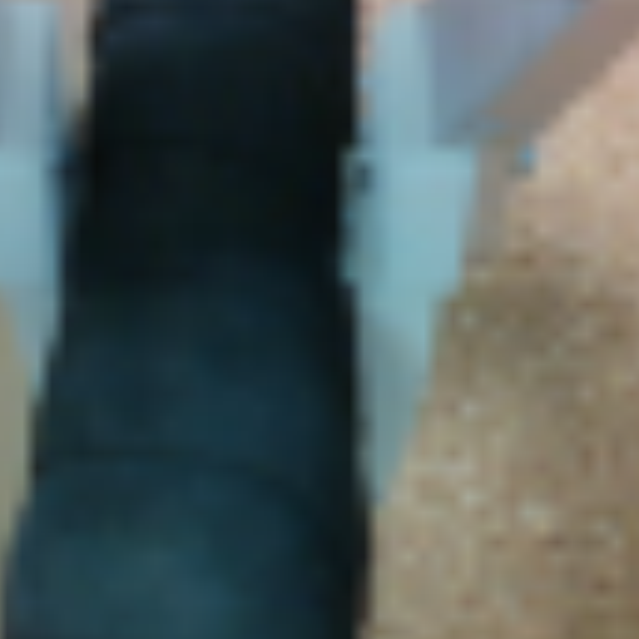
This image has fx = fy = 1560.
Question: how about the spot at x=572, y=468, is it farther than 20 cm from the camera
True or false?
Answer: true

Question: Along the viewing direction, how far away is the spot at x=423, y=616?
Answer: 28.0 cm

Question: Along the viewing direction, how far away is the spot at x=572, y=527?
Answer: 28.2 cm

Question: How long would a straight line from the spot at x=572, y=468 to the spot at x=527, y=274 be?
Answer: 4.6 cm

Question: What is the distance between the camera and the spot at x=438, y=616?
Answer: 27.9 cm

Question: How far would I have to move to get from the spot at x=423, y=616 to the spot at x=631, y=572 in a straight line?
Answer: 3.8 cm

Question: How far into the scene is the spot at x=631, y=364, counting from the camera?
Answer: 29.8 cm

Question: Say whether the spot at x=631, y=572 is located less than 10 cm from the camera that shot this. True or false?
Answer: false

